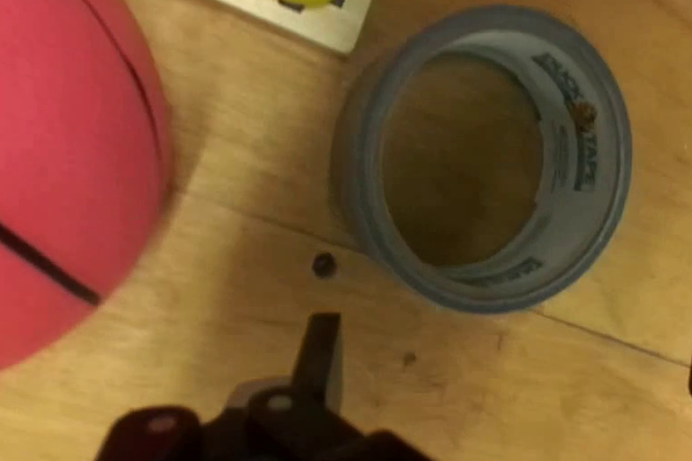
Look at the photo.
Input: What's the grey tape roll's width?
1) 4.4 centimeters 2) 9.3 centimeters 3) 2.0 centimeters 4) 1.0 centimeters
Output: 2) 9.3 centimeters
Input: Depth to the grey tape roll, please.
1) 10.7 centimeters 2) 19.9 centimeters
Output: 2) 19.9 centimeters
